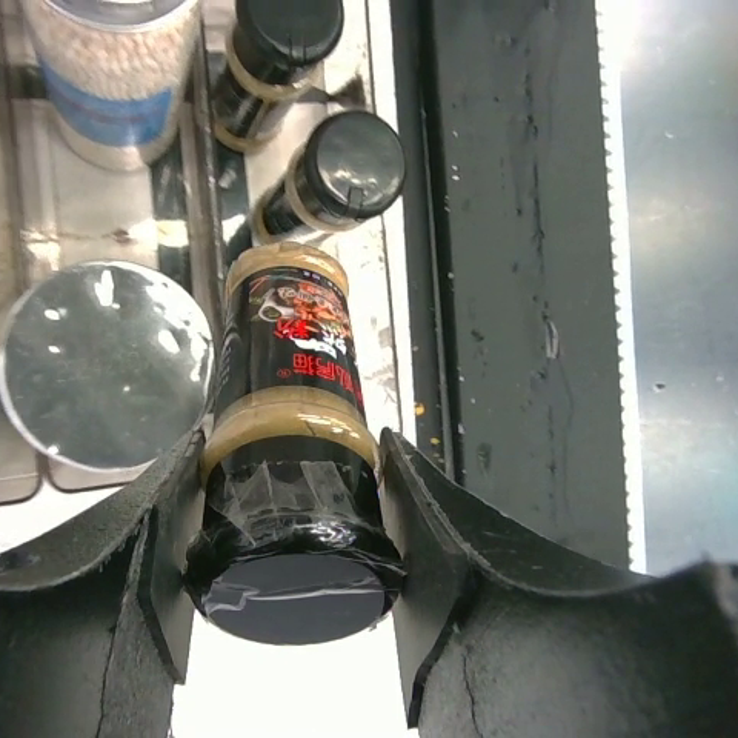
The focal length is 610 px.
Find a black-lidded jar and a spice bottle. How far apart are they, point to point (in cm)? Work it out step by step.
Black-lidded jar: pixel (279, 39), depth ≈ 21.6 cm
Spice bottle: pixel (295, 565), depth ≈ 10.6 cm
Offset across the image ≈ 15.4 cm
Depth offset = 21.6 - 10.6 = 11.0 cm
Total distance = √(offset across the image² + depth offset²) = √(15.4² + 11.0²) = 18.9 cm
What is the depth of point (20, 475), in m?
0.287
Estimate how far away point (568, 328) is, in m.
0.372
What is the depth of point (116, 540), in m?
0.083
